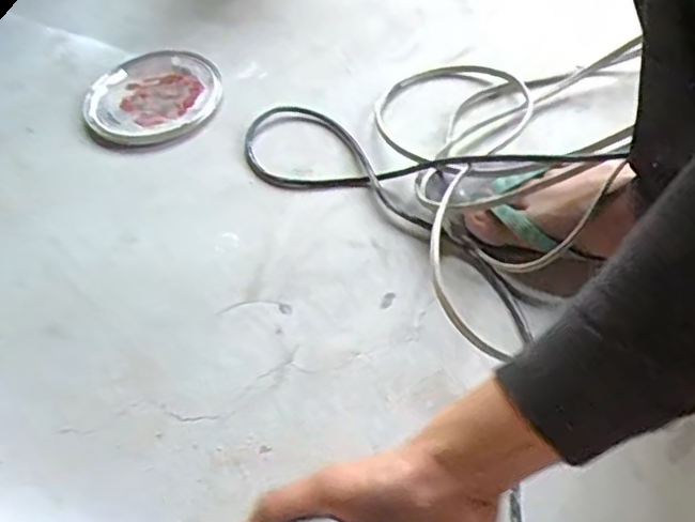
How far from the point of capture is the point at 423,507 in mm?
364

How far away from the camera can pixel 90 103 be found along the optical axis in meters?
0.748

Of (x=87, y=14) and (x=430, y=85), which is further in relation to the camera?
(x=87, y=14)

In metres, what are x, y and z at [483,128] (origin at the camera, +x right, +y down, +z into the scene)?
(0.136, -0.131, 0.678)

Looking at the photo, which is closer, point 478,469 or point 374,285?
point 478,469

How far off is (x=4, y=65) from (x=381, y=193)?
0.480 metres

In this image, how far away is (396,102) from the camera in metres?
0.716

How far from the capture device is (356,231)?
2.028 ft

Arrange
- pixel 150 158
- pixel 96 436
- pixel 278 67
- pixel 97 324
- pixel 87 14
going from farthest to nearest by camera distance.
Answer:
pixel 87 14, pixel 278 67, pixel 150 158, pixel 97 324, pixel 96 436

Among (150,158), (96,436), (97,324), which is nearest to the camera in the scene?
(96,436)

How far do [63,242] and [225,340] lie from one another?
17.9 centimetres

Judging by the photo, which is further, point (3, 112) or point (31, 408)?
point (3, 112)

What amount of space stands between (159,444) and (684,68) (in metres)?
0.434

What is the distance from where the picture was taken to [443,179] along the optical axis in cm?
60.6

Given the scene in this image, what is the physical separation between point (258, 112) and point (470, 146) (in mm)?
222

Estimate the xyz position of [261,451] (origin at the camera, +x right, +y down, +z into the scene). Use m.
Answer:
(-0.063, 0.139, 0.498)

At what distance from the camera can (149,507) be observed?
0.482 m

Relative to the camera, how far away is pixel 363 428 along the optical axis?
19.94 inches

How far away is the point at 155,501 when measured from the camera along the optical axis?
483 millimetres

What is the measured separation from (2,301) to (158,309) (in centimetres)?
13.2

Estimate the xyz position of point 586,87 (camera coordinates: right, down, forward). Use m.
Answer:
(0.244, -0.177, 0.696)

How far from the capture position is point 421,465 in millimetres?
363

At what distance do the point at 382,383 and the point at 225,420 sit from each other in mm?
123
